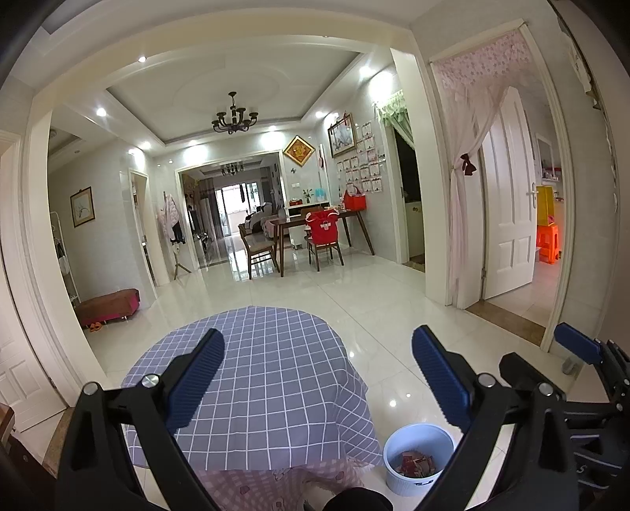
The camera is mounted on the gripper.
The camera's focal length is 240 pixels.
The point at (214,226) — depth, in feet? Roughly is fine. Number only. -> 17
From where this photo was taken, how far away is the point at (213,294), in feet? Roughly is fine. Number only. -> 10
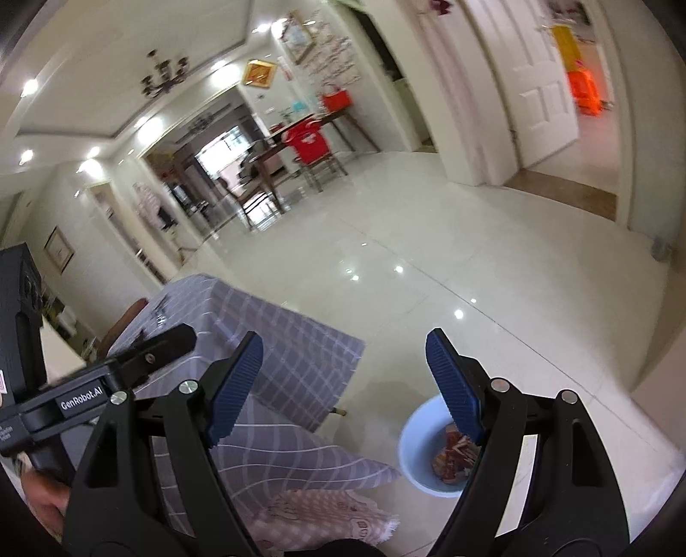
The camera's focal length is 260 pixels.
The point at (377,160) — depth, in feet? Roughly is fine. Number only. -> 9
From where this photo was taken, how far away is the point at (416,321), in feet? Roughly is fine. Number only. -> 3
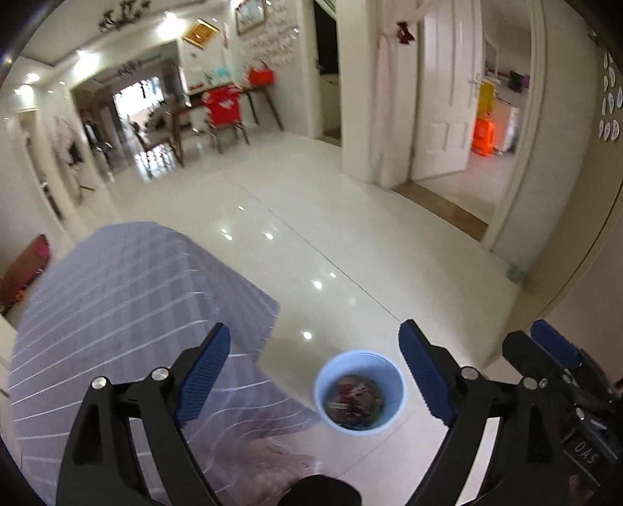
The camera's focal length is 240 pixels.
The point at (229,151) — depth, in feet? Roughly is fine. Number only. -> 8
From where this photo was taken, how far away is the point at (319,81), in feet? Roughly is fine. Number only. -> 7
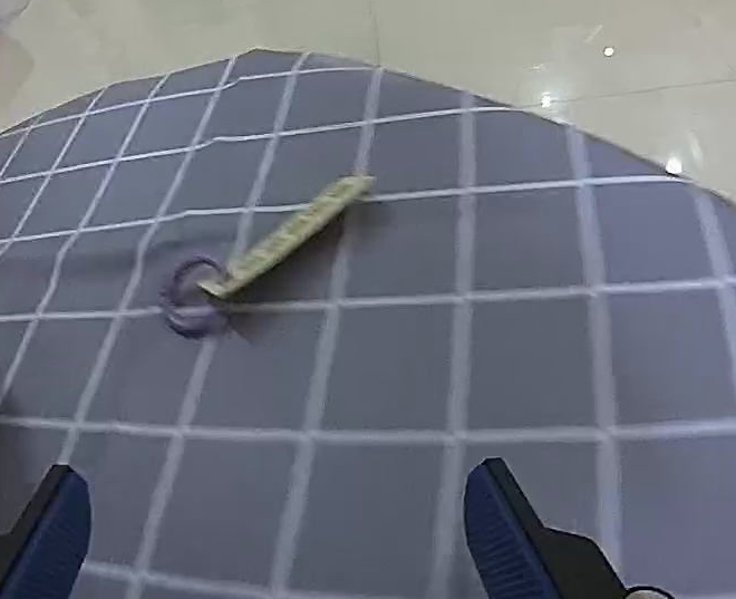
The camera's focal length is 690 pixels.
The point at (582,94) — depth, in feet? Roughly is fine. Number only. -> 4
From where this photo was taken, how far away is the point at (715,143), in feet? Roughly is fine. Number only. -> 4
